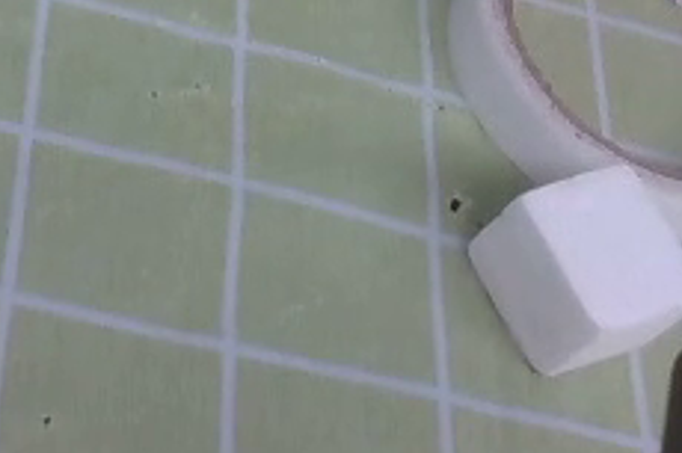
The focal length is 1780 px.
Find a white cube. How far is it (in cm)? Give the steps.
Position in the image: (588, 276)
Opposite edges: (502, 318), (665, 221)
Apparent span = sqrt((665 - 502)**2 + (318 - 221)**2) = 190 px
Actual span ~ 4.2 cm
Distance = focal length * actual span / apparent span = 1780 * 4.2 / 190 = 39.3 cm
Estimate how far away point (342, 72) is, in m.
0.44
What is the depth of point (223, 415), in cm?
36.8
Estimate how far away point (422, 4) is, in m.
0.46
